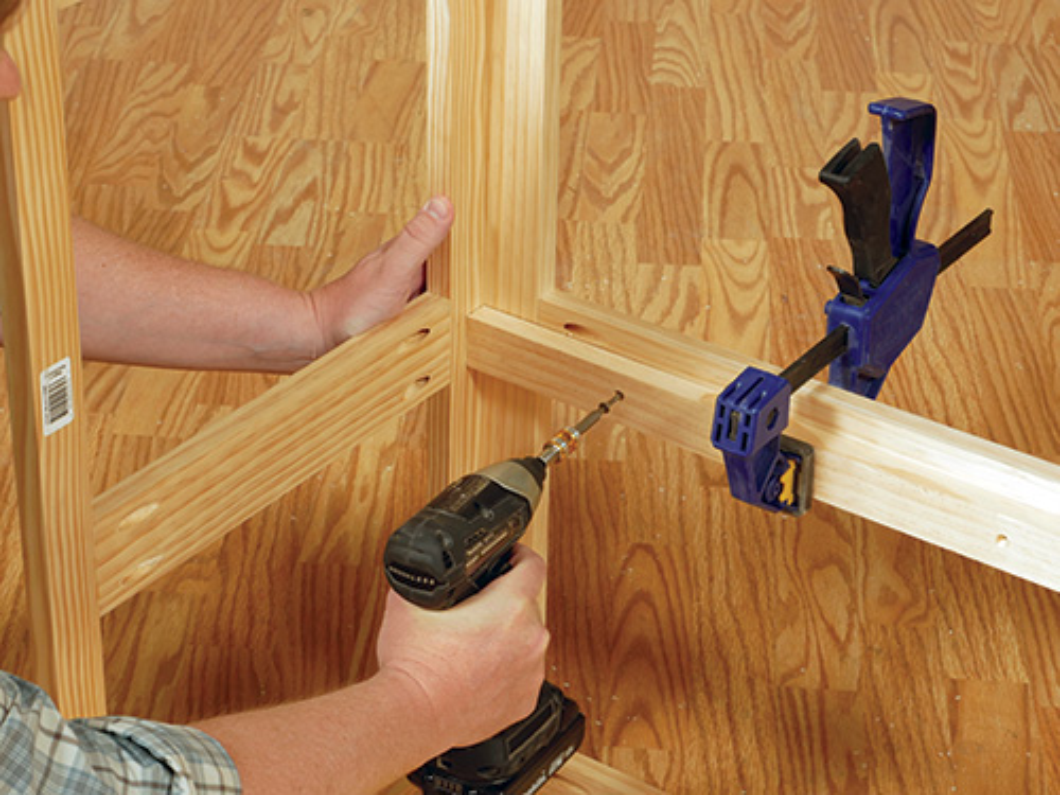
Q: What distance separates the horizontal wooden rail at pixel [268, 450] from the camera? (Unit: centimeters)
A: 169.7 cm
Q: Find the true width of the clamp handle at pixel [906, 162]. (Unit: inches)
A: 1.2 in
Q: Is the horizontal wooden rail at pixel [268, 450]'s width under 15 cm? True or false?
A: True
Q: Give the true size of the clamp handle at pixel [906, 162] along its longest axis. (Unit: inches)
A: 4.2 in
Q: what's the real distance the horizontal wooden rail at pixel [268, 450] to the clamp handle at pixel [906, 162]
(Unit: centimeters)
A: 47.5 cm
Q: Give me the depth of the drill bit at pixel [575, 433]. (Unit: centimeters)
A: 177.4 cm
